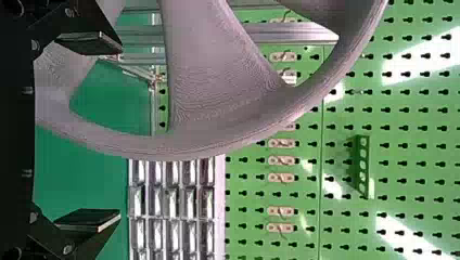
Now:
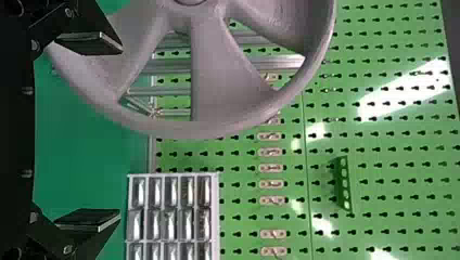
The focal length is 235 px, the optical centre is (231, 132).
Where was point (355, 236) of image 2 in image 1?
[366, 218]
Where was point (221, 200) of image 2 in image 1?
[227, 175]
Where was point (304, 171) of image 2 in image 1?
[318, 149]
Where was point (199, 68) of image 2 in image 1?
[178, 55]
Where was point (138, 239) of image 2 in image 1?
[140, 215]
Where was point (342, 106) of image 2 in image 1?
[370, 76]
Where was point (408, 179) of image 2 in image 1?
[436, 162]
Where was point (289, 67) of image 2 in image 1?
[312, 40]
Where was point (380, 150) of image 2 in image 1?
[408, 128]
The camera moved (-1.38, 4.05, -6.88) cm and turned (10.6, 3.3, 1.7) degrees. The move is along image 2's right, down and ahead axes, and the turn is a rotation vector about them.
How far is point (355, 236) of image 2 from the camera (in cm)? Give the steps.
In image 1: (366, 218)
Lens distortion: small
With the camera's turn undone = (366, 218) rotated by (-10.6, -3.3, -1.7) degrees = (363, 263)
Parallax in y = 263 - 236 = 27 px
Pixels from centre = 263 - 132 = 131 px
Depth = (focal length * move down - pixels from centre * move ahead) / parallax = (235 * 4.05 - 131 * (-6.88)) / 27 = (951.75 - (-901.28)) / 27 = 1853.03 / 27 = 68.6 cm
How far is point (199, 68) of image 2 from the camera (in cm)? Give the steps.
In image 1: (178, 55)
Lens distortion: small
With the camera's turn undone = (178, 55) rotated by (-10.6, -3.3, -1.7) degrees = (164, 102)
Parallax in x = 164 - 199 = -35 px
Pixels from centre = 164 - 231 = -67 px
Depth = (focal length * move right - pixels from centre * move ahead) / parallax = (235 * (-1.38) - (-67) * (-6.88)) / (-35) = (-324.3 - 460.96) / (-35) = -785.26 / (-35) = 22.4 cm
